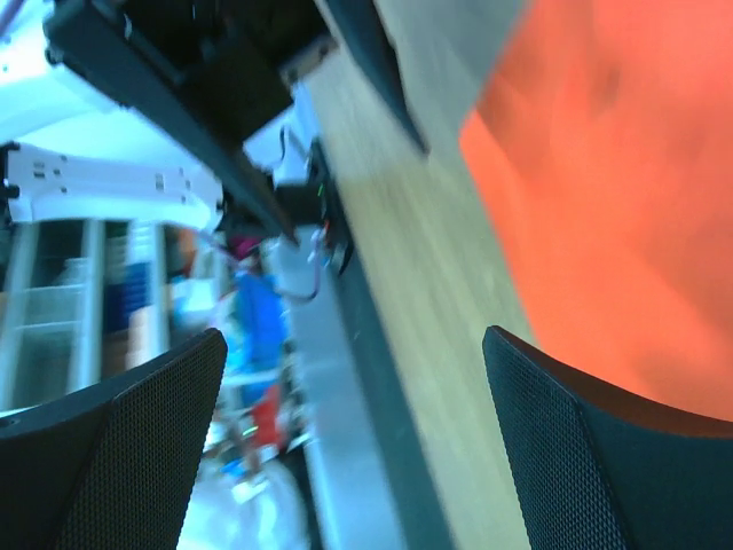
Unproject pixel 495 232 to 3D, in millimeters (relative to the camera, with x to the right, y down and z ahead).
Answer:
(73, -27, 261)

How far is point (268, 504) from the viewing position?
40.74 inches

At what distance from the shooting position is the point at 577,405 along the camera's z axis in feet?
0.28

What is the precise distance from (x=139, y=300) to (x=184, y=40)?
92.24 inches

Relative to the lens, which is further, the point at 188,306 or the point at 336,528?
the point at 188,306

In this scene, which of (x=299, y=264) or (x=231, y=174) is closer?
(x=231, y=174)

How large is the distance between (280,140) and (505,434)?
1.584 feet

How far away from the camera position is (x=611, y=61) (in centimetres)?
17.8

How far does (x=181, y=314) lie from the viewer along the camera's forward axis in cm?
216.1

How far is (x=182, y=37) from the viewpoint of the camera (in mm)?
202

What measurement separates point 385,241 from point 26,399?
2163 mm

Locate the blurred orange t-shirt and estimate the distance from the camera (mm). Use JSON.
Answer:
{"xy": [619, 195], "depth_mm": 182}

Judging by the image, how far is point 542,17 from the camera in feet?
0.68

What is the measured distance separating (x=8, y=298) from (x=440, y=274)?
2470mm

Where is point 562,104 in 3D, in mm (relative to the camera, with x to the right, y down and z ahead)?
(88, -79, 204)

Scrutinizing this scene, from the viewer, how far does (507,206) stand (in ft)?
0.82

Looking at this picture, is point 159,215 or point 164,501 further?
point 159,215

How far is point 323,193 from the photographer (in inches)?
22.10
